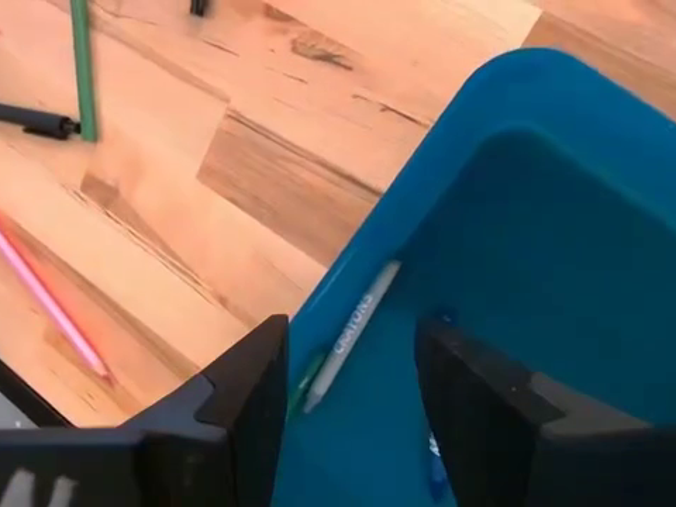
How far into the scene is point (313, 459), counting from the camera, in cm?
About 22.9cm.

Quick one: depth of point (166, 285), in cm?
About 24.0cm.

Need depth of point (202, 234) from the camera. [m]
About 0.229m.

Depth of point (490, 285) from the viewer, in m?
About 0.192m.

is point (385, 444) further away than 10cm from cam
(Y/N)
Y.

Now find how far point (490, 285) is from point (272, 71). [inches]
About 5.3in.

